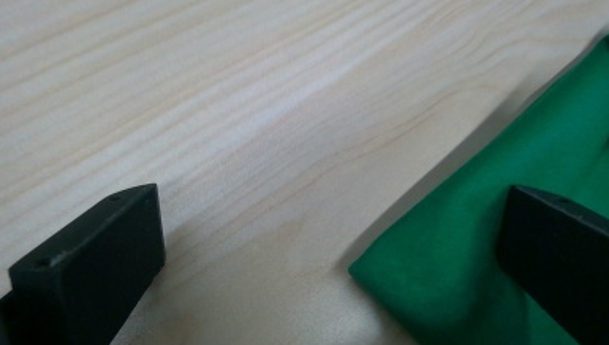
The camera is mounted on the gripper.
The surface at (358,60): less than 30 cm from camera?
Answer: yes
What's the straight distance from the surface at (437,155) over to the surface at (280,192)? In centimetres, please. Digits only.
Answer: 5.5
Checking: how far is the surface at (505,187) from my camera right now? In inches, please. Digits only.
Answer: 3.6
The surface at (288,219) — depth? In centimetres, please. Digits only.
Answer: 10.4
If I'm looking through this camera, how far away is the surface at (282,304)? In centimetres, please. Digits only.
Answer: 9.4
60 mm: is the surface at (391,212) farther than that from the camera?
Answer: yes
